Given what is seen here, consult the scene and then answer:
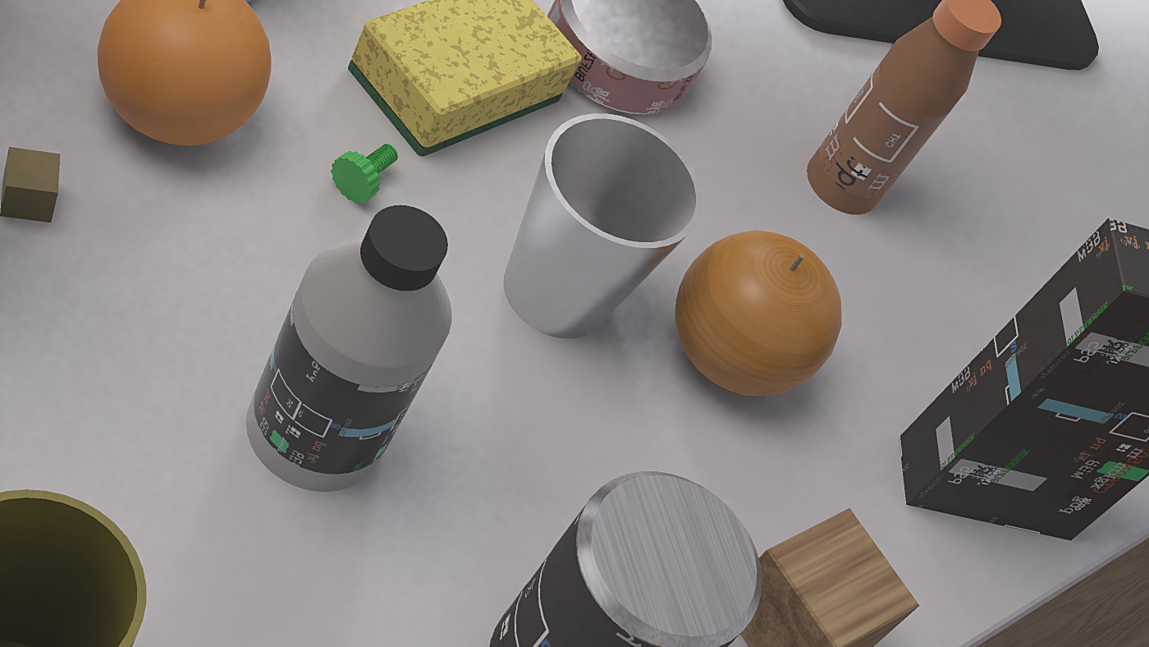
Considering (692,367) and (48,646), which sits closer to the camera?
(48,646)

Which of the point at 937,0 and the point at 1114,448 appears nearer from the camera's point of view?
the point at 1114,448

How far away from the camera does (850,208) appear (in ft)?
3.19

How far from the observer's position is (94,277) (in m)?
0.78

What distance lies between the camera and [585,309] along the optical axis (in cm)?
83.3

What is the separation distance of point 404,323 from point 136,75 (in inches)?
7.62

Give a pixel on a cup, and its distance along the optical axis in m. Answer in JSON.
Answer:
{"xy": [616, 198], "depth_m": 0.855}

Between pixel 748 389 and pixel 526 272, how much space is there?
0.381 feet

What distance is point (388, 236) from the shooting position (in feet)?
2.21

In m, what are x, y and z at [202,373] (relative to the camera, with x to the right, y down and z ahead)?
(-0.157, 0.021, 0.775)

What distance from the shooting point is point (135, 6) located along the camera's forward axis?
795 mm

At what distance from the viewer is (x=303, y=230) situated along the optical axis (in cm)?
83.8

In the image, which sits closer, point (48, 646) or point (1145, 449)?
point (48, 646)

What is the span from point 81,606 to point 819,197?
0.48 meters

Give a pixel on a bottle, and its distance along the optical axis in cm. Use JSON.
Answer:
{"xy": [901, 106], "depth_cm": 91.4}

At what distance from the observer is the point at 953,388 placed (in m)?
0.86

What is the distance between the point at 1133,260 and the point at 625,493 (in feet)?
0.78

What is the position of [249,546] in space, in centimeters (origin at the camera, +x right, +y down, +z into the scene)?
(-13.0, 8.9, 73.8)

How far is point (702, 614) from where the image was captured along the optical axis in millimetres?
663
